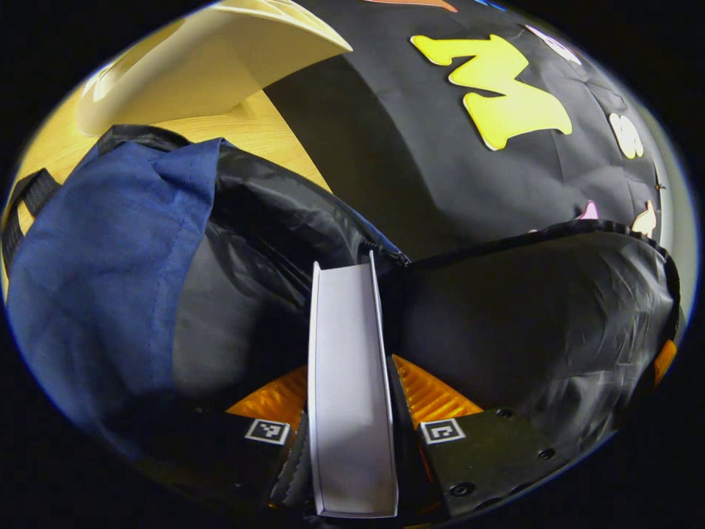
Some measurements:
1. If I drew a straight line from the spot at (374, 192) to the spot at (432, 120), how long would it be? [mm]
206 millimeters.
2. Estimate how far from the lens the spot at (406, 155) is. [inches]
14.9 inches.
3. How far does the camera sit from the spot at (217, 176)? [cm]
11.2 centimeters.
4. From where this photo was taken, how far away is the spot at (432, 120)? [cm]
33.4 centimeters.
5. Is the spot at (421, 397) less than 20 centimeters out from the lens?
Yep.
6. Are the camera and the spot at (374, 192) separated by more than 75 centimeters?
Nope.
